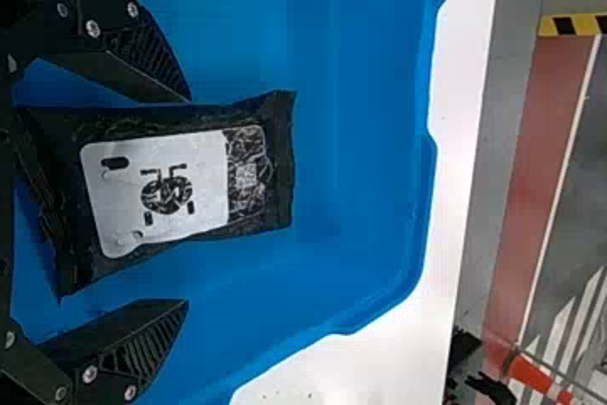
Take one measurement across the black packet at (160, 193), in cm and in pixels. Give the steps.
True size: about 13.3 cm
Edges: (38, 201), (292, 186)
Apparent size = sqrt((292 - 38)^2 + (201 - 186)^2) = 254 px
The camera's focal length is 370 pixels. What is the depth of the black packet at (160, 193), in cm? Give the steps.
Distance from the camera = focal length * true size / apparent size = 370 * 13.3 / 254 = 19.4 cm
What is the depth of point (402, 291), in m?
0.272
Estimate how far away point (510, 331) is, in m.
3.329
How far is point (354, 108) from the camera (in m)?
0.255
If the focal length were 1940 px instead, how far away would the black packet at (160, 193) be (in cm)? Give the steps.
Distance from the camera = focal length * true size / apparent size = 1940 * 13.3 / 254 = 101.6 cm
